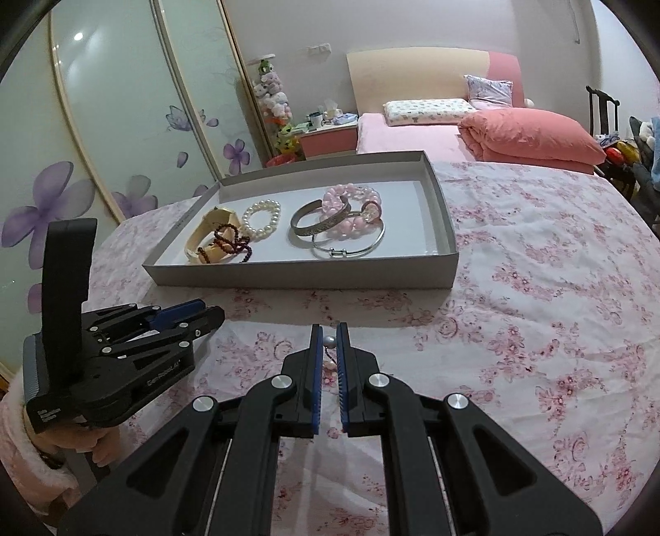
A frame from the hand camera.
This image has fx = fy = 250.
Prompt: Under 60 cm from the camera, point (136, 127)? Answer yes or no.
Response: No.

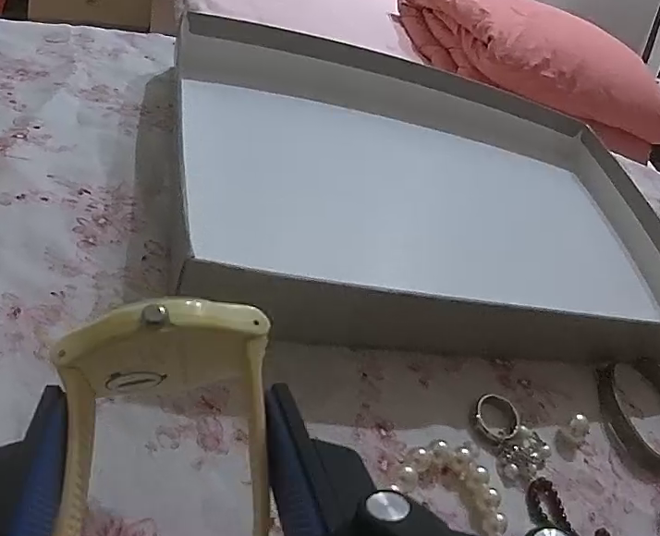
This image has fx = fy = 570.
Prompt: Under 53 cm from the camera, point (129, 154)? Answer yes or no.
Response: Yes.

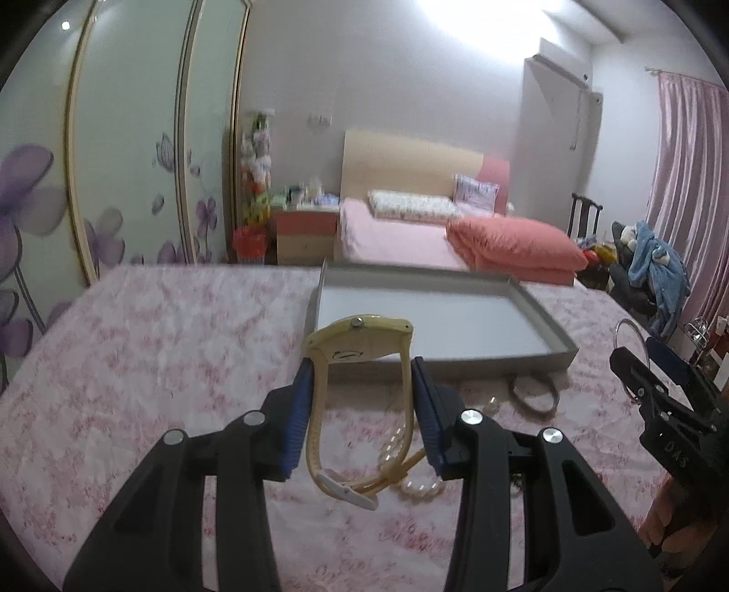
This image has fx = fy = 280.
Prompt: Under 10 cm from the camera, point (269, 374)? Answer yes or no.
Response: No.

